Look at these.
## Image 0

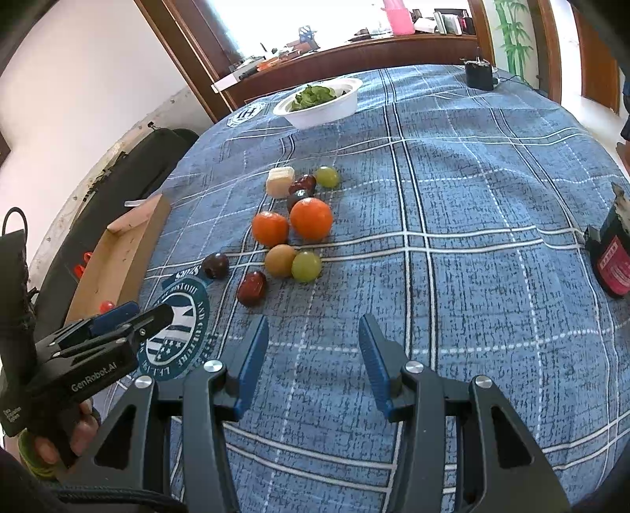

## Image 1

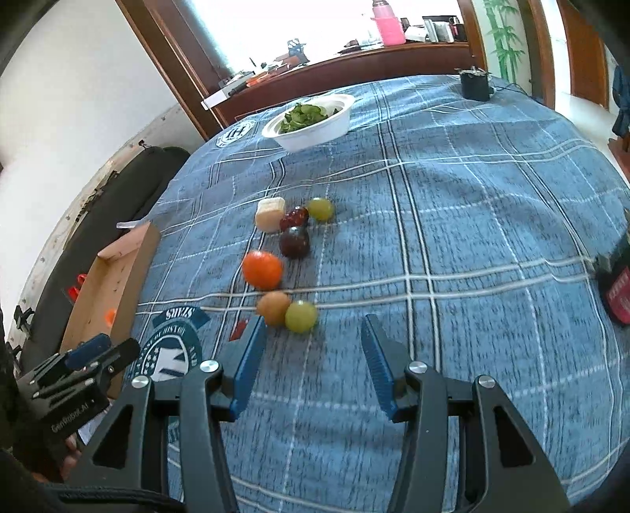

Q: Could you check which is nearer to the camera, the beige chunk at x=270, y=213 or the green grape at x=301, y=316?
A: green grape
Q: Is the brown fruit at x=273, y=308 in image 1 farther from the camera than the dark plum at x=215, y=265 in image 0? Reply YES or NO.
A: NO
